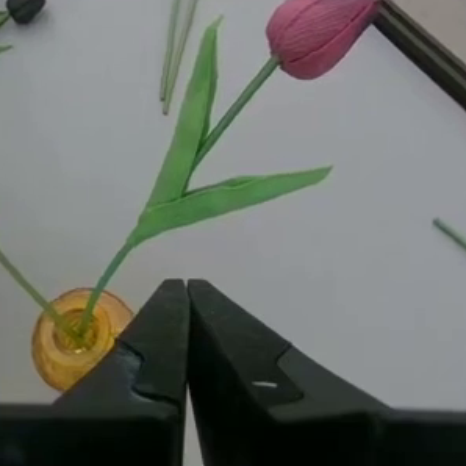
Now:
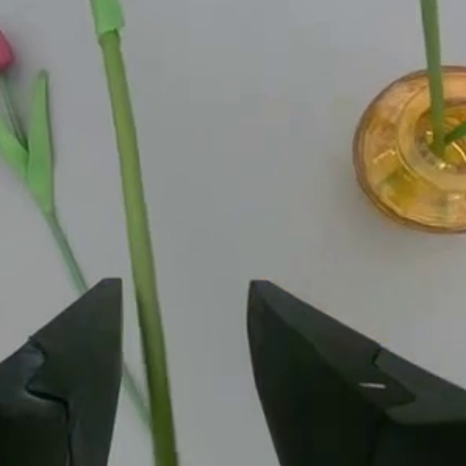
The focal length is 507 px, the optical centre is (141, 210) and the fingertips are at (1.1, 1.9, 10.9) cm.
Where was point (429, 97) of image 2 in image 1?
[52, 321]
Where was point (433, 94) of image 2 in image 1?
[54, 318]
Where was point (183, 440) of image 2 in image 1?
out of view
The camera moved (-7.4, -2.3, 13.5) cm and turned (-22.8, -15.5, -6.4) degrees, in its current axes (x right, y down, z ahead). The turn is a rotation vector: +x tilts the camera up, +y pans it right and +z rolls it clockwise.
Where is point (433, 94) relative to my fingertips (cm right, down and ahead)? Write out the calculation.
Same point in image 1: (54, 318)
Lens distortion: small
With the camera's turn undone = (54, 318) rotated by (22.8, 15.5, 6.4) degrees = (194, 110)
Disparity in x = 194 − 433 = -239 px
Pixels from centre = 194 − 141 = 53 px
Depth = (focal length × move right − pixels from centre × move ahead) ÷ disparity = (507 × (-7.4) − 53 × 13.5) ÷ (-239) = (-3751.8 − 715.5) ÷ (-239) = -4467.3 ÷ (-239) = 18.7 cm
Right of the camera = (x − centre x) × depth ÷ focal length = (433 − 141) × 18.7 ÷ 507 = 10.8 cm
Down from the camera = (y − centre y) × depth ÷ focal length = (94 − 210) × 18.7 ÷ 507 = -4.3 cm
From the fingertips = (right, down, depth) − fingertips = (10.8, -4.3, 18.7) − (1.1, 1.9, 10.9) = (9.7, -6.2, 7.8) cm
Between the fingers? no
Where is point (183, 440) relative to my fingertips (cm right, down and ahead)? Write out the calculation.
Same point in image 1: out of view, so can't triangulate
Depth by eye ≈ 31.6 cm
Right of the camera = (x − centre x) × depth ÷ focal length = (183 − 141) × 31.6 ÷ 507 = 2.6 cm
Down from the camera = (y − centre y) × depth ÷ focal length = (440 − 210) × 31.6 ÷ 507 = 14.3 cm
From the fingertips = (right, down, depth) − fingertips = (2.6, 14.3, 31.6) − (1.1, 1.9, 10.9) = (1.5, 12.4, 20.7) cm
Between the fingers? no
